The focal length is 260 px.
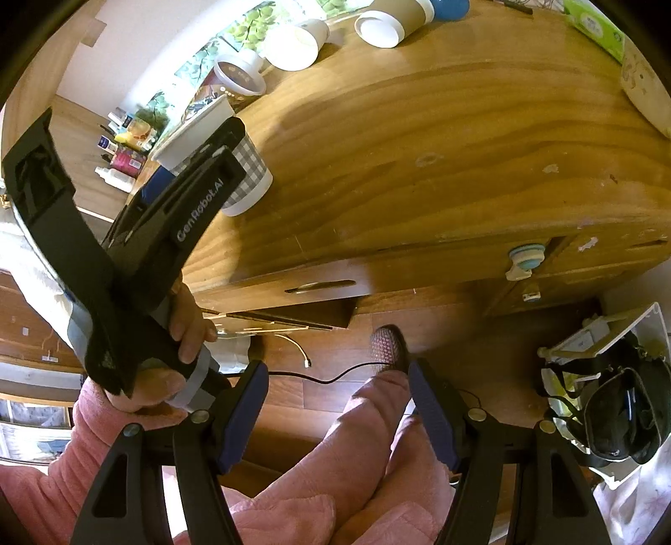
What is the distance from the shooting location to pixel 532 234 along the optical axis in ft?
0.38

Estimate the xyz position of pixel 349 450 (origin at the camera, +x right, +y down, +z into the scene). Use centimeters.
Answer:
(1.6, 25.3, 37.0)

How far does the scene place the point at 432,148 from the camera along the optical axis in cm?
14.2

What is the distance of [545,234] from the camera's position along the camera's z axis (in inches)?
4.51

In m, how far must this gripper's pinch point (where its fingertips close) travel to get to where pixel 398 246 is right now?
0.07

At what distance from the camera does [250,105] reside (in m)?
0.26

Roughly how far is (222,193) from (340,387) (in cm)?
89.9

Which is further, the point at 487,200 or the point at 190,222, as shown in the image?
the point at 487,200

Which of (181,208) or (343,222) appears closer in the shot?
(181,208)

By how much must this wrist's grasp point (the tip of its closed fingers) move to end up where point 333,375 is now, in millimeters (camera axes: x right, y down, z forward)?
(-23, 257, 805)

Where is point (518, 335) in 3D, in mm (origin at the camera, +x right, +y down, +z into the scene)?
(569, 125, 675)

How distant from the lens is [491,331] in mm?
720

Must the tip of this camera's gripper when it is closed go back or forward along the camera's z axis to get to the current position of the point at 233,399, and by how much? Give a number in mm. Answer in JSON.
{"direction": "back", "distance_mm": 46}

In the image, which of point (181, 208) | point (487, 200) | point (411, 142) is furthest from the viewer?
point (411, 142)

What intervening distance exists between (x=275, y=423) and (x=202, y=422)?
110.3cm

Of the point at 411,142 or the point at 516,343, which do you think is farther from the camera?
the point at 516,343

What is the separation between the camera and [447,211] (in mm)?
132

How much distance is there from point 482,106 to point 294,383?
41.16 inches

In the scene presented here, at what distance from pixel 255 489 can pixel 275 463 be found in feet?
0.66

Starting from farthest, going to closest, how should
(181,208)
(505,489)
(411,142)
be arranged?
(505,489) → (411,142) → (181,208)

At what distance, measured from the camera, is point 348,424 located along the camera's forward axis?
1.449ft

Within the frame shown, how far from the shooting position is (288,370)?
3.359 feet

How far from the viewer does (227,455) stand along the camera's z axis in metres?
0.06

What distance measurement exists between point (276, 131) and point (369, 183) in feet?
0.45

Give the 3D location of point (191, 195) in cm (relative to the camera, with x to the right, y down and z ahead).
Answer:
(-6.1, -4.1, 8.8)

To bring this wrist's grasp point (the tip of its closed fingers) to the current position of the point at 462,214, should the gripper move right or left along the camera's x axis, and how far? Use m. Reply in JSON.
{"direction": "right", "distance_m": 0.068}

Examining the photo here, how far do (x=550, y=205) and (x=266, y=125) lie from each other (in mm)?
269
